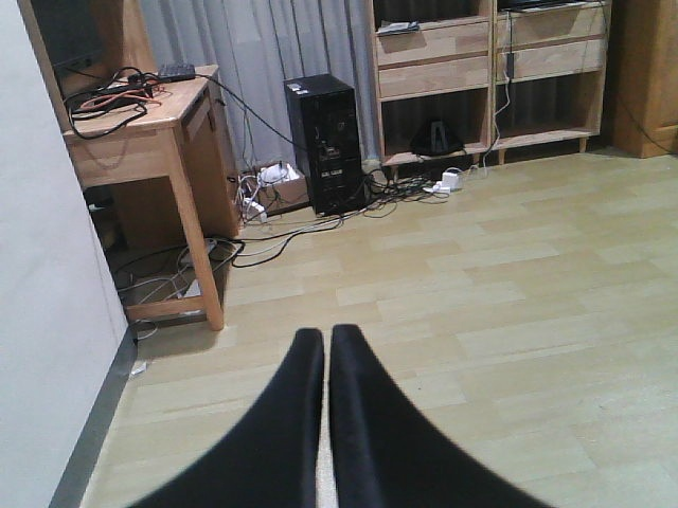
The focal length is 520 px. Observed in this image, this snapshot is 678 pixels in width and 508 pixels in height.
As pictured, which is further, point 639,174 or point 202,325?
point 639,174

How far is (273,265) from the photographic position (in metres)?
2.16

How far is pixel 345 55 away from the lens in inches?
116.81

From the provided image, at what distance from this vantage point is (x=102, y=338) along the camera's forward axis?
1.45m

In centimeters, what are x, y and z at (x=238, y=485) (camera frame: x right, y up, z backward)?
(-1.0, -3.0, -6.2)

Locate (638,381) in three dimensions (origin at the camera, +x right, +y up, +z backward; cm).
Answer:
(79.6, -38.0, -135.3)

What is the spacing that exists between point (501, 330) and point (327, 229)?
1.02 metres

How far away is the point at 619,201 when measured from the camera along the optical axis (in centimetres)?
230.7

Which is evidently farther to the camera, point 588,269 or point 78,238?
point 588,269

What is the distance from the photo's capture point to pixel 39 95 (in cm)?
130.9

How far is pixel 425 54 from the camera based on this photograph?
2.59 meters

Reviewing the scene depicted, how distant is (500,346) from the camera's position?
1542 millimetres

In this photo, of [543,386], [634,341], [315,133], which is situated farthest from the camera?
[315,133]

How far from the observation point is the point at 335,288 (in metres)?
1.94

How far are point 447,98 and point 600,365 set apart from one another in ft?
6.46

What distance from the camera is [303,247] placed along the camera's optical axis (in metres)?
2.28

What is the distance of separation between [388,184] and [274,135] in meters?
0.76

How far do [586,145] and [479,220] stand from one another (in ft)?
3.67

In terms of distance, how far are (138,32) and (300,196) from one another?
1.06 metres

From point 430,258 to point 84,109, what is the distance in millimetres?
1328

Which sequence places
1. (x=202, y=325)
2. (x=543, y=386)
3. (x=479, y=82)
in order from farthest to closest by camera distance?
(x=479, y=82)
(x=202, y=325)
(x=543, y=386)

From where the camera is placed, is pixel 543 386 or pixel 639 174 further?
pixel 639 174

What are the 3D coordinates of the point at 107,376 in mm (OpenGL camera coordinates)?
(-601, -392, -1444)
